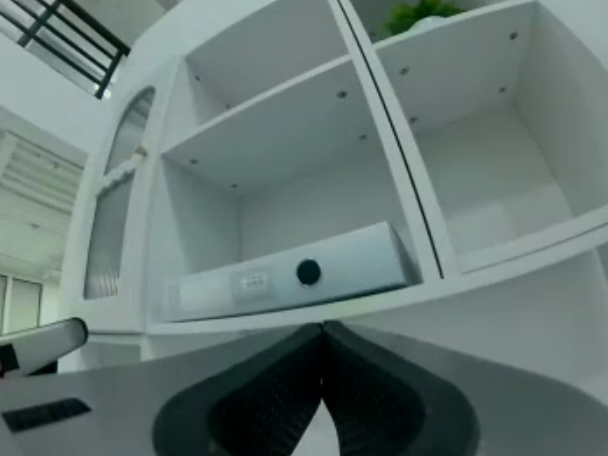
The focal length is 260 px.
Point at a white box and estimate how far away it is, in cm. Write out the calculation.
Position in the image: (284, 267)
Opposite edges: (279, 253), (292, 310)
Apparent size = sqrt((292 - 279)**2 + (310 - 253)**2) = 58 px
Real size ~ 6.0 cm
Distance from the camera = focal length * real size / apparent size = 260 * 6.0 / 58 = 26.9 cm
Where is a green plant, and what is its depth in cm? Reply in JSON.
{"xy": [423, 13], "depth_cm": 41.4}
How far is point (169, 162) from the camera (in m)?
0.474
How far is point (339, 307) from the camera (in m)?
0.238
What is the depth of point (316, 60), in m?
0.668
